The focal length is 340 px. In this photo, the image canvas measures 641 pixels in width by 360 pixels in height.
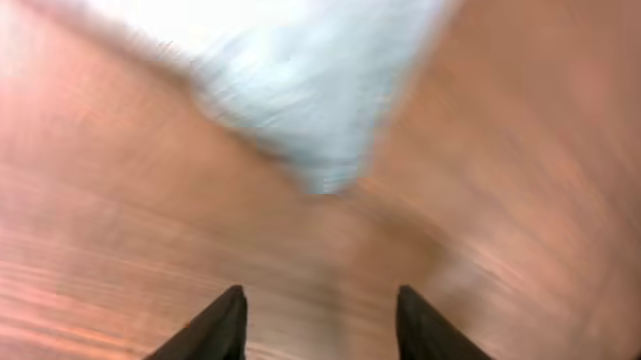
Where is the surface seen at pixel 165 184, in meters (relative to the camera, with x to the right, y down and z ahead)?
(-0.078, 0.002, 0.170)

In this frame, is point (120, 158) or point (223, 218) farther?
point (223, 218)

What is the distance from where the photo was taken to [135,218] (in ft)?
0.546

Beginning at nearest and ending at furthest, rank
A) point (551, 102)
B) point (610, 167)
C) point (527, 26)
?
point (527, 26) → point (551, 102) → point (610, 167)

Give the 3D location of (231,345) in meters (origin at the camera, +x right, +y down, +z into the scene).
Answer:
(-0.021, 0.040, 0.081)

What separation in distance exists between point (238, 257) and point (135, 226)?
0.056 m

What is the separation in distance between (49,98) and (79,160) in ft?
0.092

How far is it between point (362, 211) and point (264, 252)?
0.235 ft

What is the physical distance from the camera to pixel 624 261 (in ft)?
1.478

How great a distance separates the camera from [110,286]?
0.541 feet

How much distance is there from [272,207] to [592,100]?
1.192 feet

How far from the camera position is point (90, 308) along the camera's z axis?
0.162 metres

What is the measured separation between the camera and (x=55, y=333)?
0.157 m

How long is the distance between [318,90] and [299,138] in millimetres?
24

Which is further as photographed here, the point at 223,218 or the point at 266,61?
the point at 223,218

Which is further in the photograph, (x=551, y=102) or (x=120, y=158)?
(x=551, y=102)

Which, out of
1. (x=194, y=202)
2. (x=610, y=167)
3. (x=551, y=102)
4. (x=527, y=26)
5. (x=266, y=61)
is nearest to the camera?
(x=266, y=61)

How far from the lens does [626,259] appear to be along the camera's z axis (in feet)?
1.487

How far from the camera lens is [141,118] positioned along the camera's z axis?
0.162 m

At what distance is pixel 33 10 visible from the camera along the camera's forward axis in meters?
0.139

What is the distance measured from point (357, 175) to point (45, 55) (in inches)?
6.67

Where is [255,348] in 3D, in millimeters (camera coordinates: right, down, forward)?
(-40, 103, 207)

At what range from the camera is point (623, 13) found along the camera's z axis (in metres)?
0.353
